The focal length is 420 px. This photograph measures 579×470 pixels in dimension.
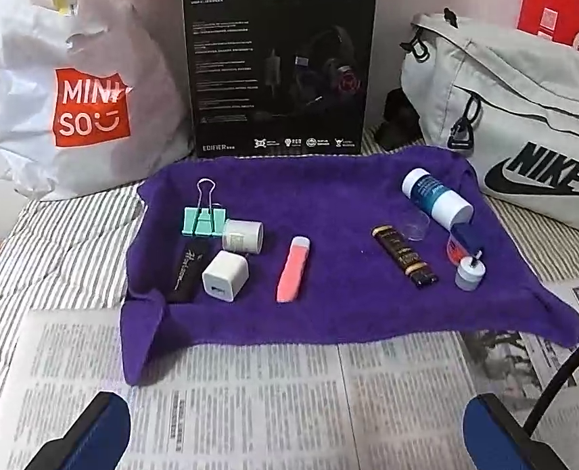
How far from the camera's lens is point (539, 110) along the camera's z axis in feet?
1.286

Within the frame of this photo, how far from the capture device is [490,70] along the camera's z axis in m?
0.388

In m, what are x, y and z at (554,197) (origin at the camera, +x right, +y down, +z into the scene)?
(0.300, -0.051, 0.405)

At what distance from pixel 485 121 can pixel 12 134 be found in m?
0.533

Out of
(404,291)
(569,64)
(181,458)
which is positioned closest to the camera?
(181,458)

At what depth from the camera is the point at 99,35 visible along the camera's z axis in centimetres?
32.2

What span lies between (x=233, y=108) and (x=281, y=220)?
0.534ft

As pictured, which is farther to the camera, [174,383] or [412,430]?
[174,383]

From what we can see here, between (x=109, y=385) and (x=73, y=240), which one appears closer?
(x=109, y=385)

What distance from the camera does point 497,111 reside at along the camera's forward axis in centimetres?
40.1

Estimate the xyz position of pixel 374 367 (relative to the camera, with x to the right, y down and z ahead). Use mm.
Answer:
(62, 96, 288)

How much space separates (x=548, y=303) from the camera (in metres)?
0.289

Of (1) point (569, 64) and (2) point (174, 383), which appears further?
(1) point (569, 64)

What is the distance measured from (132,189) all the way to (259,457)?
0.349 metres

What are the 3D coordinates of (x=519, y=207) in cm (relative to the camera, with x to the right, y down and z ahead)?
(27.8, -3.9, 45.0)

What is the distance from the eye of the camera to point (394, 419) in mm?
254

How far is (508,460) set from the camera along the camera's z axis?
7.5 cm

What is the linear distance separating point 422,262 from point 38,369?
336 millimetres

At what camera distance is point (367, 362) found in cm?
29.1

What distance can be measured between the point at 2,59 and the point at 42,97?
2.82 inches

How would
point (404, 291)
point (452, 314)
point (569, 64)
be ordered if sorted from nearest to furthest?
point (452, 314) < point (404, 291) < point (569, 64)

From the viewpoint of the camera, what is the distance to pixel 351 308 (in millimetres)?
285

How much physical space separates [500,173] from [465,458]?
318 millimetres
